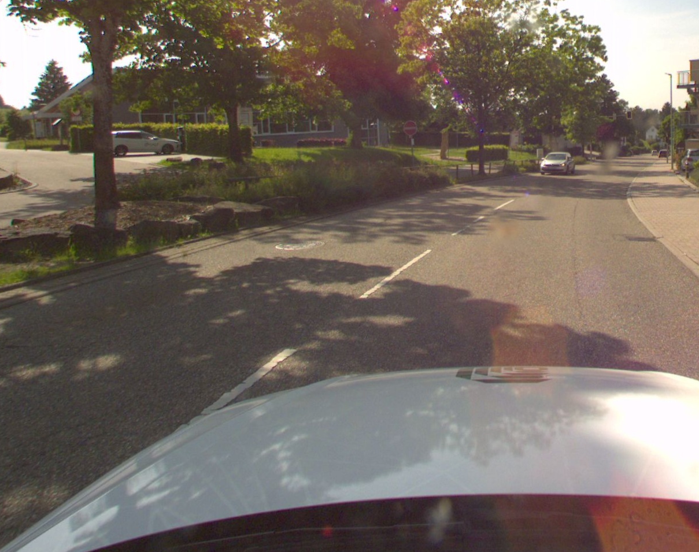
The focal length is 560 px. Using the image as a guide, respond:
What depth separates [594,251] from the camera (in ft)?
26.7

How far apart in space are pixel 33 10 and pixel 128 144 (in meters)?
32.0

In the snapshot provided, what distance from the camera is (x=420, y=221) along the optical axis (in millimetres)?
12417

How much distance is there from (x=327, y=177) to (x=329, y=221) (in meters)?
2.16

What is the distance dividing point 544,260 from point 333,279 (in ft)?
9.52

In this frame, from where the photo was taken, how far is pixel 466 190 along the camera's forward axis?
21.1 metres

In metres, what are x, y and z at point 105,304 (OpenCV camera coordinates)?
(-2.39, 0.20, 6.81)

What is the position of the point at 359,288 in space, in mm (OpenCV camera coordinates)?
(164, 134, 6724)

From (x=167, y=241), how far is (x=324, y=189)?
515 cm

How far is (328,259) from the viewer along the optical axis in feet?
28.1

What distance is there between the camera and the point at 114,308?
21.8 ft

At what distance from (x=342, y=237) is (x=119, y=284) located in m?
3.88

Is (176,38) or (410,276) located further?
(176,38)

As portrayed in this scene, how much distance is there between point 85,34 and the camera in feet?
39.9

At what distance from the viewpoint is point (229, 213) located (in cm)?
1169

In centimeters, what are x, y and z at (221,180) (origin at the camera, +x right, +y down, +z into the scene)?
(-281, -223, 1386)

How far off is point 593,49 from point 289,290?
4190 centimetres

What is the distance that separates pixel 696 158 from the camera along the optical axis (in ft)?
104

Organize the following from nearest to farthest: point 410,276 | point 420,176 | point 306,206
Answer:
1. point 410,276
2. point 306,206
3. point 420,176

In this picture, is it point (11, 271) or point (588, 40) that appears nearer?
point (11, 271)

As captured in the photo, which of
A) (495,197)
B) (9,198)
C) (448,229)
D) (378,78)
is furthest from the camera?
(378,78)

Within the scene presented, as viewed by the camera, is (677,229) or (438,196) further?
(438,196)

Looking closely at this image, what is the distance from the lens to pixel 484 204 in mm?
15799
